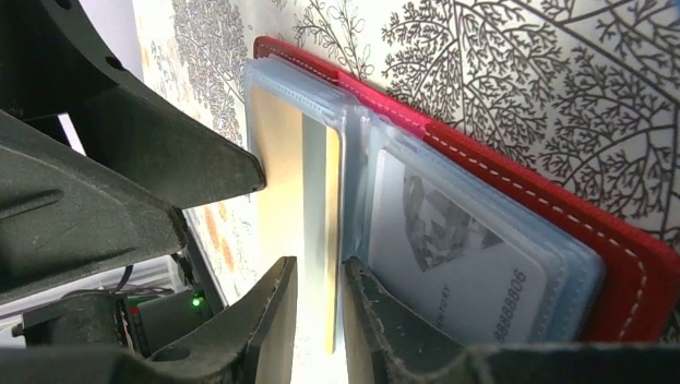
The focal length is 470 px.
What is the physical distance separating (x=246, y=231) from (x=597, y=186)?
23.0 centimetres

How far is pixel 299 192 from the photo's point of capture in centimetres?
15.6

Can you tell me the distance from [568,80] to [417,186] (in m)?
0.038

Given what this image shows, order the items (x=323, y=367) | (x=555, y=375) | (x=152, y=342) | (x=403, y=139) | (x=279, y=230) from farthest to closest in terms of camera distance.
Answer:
(x=152, y=342), (x=323, y=367), (x=279, y=230), (x=403, y=139), (x=555, y=375)

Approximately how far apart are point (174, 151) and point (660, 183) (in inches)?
5.94

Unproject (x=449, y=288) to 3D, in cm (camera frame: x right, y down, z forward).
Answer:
(2.3, 2.1, 10.2)

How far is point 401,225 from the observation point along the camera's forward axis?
0.377 ft

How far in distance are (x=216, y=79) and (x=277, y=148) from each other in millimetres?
128

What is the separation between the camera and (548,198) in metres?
0.085

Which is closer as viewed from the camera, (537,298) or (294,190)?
(537,298)

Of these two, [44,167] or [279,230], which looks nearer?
[44,167]

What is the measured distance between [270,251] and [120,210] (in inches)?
3.17

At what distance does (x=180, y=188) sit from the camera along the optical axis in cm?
17.8

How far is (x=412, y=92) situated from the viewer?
11.6cm

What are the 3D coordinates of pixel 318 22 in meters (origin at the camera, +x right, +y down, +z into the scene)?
(-0.007, -0.053, 0.149)

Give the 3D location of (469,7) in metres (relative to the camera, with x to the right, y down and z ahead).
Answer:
(0.025, -0.036, 0.095)

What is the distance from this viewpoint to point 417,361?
2.74 inches

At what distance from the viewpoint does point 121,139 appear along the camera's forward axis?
0.584ft

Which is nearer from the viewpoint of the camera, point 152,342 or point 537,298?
point 537,298

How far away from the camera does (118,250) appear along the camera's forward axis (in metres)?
0.125

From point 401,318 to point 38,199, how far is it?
10.1cm

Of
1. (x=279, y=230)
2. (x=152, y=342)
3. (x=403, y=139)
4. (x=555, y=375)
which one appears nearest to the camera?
(x=555, y=375)

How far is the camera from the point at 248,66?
163mm
